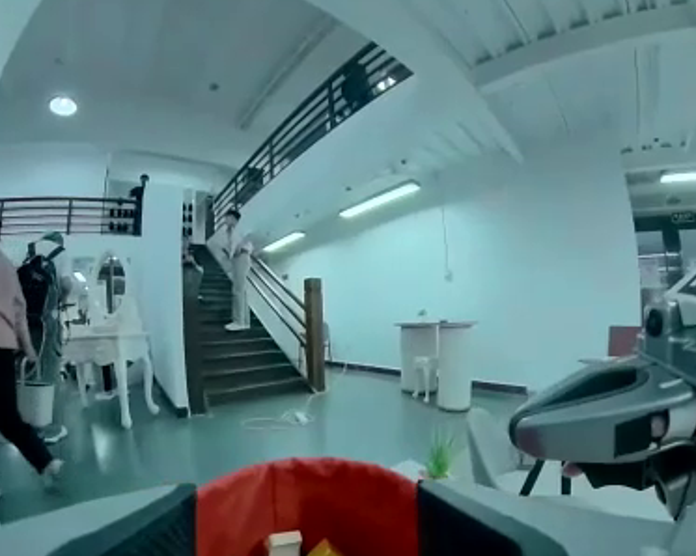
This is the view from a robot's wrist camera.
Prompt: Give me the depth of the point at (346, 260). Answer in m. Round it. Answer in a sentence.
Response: I'd say 4.6 m.

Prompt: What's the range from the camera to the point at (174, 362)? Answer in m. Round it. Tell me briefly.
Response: About 2.0 m.

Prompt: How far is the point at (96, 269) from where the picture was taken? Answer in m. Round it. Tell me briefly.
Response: Maybe 2.2 m.

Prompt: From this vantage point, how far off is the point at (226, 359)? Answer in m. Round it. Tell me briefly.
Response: Looks like 2.9 m.

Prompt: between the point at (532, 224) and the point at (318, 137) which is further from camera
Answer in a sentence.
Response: The point at (318, 137) sits farther back.

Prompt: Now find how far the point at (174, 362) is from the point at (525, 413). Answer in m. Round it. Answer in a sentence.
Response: That's roughly 2.5 m.

